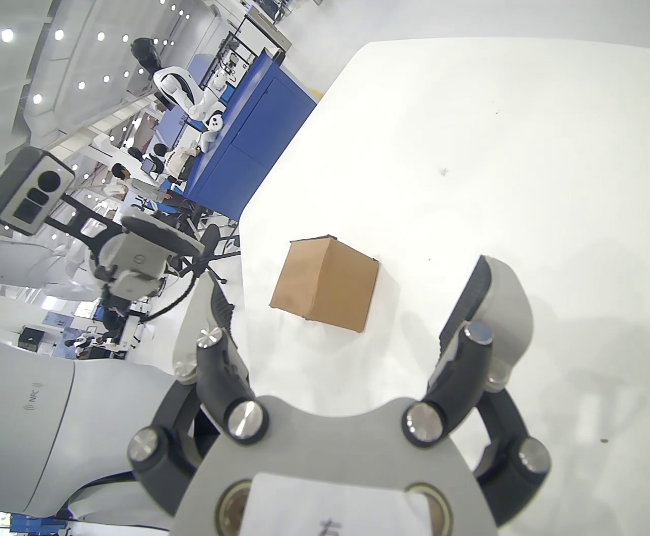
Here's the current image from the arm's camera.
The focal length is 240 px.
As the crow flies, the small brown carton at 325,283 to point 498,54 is 0.344 m.
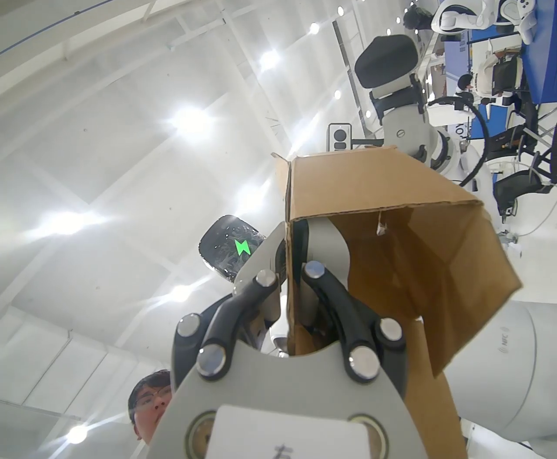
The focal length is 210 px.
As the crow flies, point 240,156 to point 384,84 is 3.733 m.
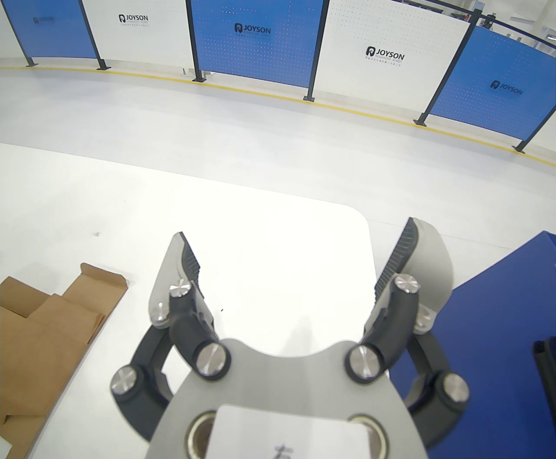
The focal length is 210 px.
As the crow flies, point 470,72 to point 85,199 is 3.354 m.
